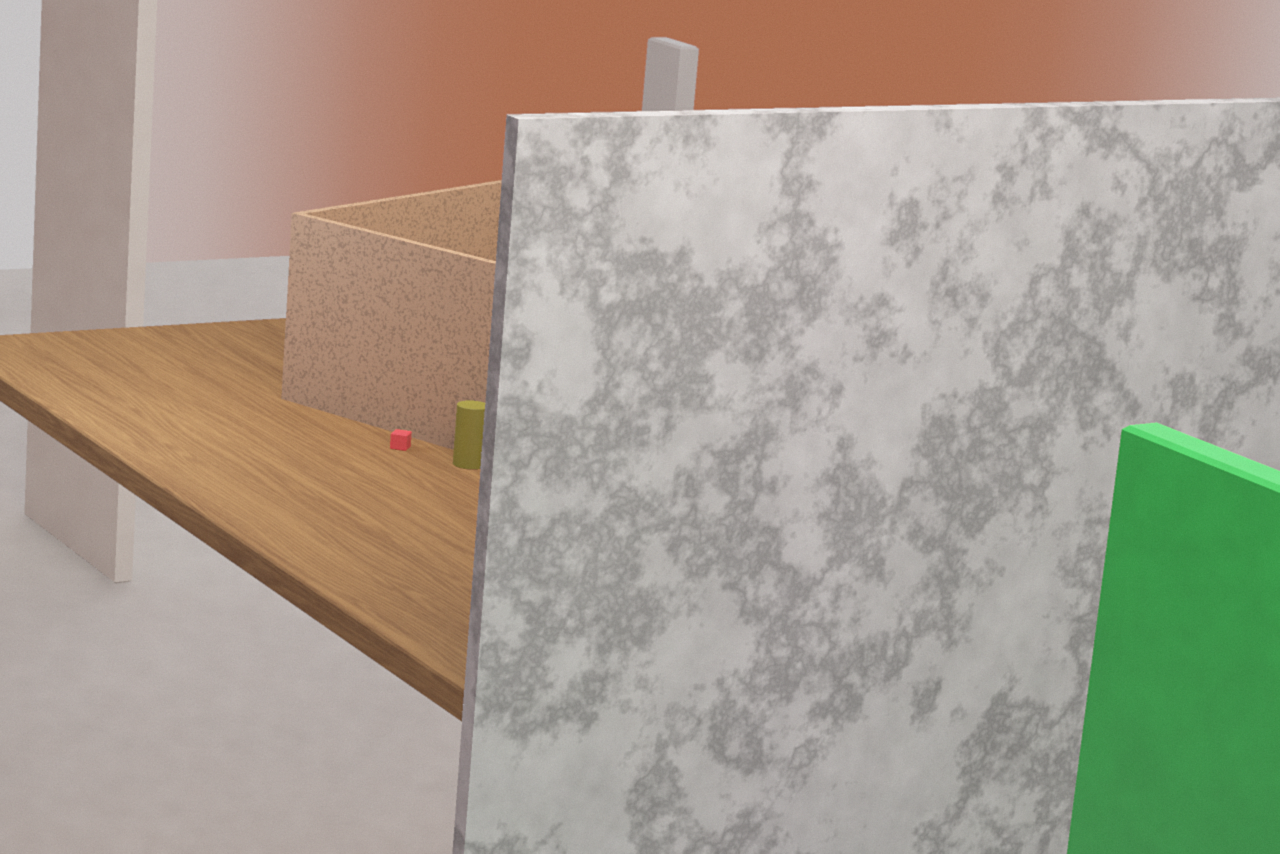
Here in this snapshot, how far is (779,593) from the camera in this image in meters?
2.83

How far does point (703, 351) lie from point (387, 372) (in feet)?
2.80

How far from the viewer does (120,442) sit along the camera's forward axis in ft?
11.04

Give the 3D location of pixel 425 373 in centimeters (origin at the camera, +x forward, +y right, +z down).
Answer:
(345.6, -23.9, -6.0)

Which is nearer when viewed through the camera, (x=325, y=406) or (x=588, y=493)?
(x=588, y=493)

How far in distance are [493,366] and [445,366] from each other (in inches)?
32.93

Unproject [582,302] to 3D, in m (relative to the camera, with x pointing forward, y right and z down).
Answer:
(2.623, -0.049, -0.105)

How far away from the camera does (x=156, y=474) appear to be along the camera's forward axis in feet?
10.70

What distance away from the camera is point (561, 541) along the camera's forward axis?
2678 millimetres

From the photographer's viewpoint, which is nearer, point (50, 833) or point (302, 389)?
point (302, 389)

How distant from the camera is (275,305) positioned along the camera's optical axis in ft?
25.91

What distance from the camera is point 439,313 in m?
3.43

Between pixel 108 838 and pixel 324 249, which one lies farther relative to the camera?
pixel 108 838

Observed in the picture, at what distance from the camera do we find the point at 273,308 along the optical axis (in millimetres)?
7863

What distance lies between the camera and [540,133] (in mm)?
2556

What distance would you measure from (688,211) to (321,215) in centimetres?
99.7

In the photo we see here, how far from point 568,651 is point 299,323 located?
0.96m
